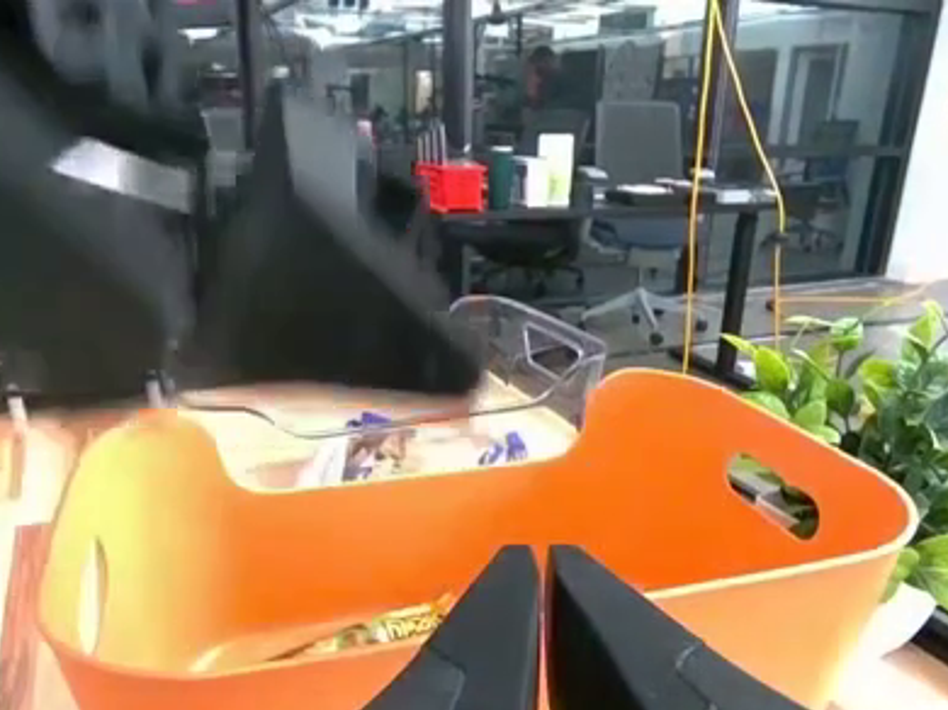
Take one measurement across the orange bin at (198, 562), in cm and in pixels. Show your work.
Physical size ≈ 26.8 cm
Opposite edges: (44, 582), (913, 528)
Apparent size = sqrt((913 - 44)^2 + (582 - 528)^2) = 871 px
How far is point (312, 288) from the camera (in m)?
0.138
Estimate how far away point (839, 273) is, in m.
4.859
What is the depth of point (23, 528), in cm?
48.6
